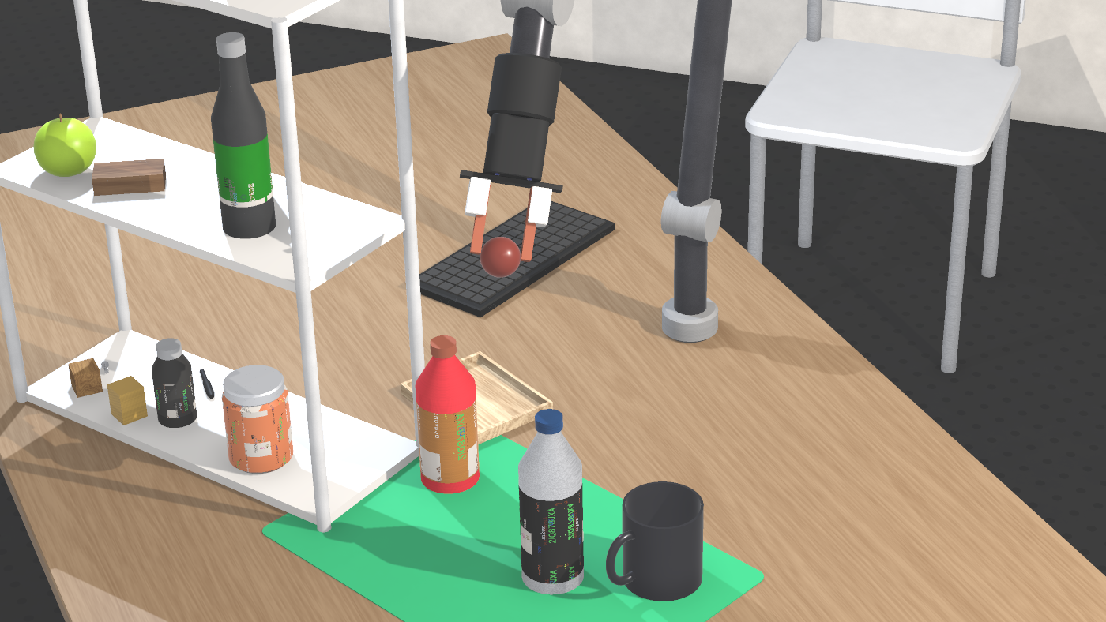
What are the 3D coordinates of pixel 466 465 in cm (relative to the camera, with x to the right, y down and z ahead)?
(-10.1, 18.1, 262.2)

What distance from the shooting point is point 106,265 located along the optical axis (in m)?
3.13

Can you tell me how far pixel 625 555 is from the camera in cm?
245.4

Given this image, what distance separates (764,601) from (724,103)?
2.88 meters

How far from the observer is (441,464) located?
2613mm

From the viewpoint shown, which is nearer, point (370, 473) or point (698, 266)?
point (370, 473)

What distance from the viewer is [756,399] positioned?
9.176 ft

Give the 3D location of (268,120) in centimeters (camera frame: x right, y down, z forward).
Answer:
(-44.7, -29.9, 351.7)

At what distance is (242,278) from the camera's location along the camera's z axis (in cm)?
308.7

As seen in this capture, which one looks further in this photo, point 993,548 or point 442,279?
point 442,279

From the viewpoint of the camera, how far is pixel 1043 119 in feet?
16.64

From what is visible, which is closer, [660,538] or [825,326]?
[660,538]

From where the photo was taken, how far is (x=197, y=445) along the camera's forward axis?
2709mm

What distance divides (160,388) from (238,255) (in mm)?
315

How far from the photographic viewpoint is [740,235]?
4653 millimetres

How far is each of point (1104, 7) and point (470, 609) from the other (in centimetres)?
294.0

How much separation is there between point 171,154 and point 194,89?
2.68 metres
